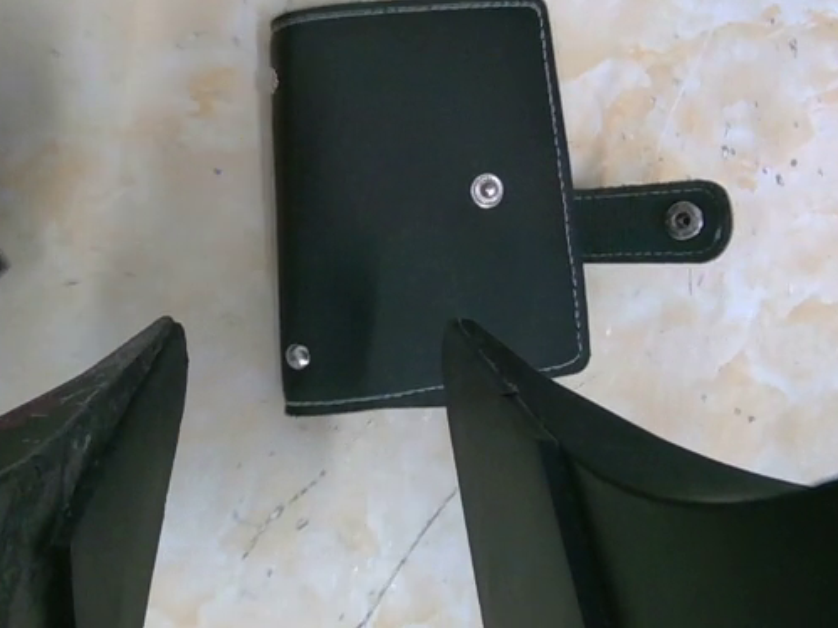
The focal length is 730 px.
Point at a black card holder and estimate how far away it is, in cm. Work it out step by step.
Position in the image: (439, 219)
Edges: (277, 212), (716, 185)
Span in the image = sqrt((716 - 277)**2 + (212 - 185)**2) = 440 px
Physical span ~ 11.1 cm
Depth = focal length * physical span / span in the image = 730 * 11.1 / 440 = 18.4 cm
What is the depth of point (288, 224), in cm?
18.9
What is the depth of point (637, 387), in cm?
22.1
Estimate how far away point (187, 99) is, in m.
0.197
